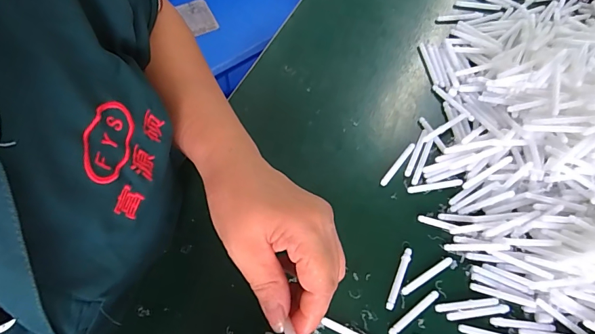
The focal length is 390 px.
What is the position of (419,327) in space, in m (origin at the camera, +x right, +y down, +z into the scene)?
(0.110, 0.145, 0.349)

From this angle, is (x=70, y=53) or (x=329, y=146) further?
(x=329, y=146)

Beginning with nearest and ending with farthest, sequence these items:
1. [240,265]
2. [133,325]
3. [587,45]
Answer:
[240,265] < [133,325] < [587,45]

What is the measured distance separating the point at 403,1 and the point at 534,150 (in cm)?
24.1

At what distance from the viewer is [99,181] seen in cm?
21.3

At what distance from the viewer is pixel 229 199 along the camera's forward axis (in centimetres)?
25.1

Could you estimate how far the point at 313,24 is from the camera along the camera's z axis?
1.512 feet

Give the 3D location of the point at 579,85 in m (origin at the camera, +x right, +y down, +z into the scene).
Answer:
(0.289, -0.083, 0.394)

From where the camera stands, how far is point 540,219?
0.37 metres

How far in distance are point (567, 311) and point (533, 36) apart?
30.2 cm

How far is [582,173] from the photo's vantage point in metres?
0.38

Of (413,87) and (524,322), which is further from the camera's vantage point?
(413,87)

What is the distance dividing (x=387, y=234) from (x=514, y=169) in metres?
0.15

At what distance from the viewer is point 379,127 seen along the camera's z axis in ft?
1.38

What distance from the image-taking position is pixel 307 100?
427mm

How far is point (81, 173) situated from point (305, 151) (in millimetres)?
239

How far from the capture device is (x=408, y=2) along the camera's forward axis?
0.49 meters

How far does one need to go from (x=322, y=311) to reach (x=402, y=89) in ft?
0.94

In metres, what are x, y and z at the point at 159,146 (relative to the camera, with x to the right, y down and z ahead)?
(-0.093, -0.014, 0.261)

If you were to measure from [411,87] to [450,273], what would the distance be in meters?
0.21

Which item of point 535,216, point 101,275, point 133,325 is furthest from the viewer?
point 535,216

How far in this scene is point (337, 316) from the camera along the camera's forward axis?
1.141ft
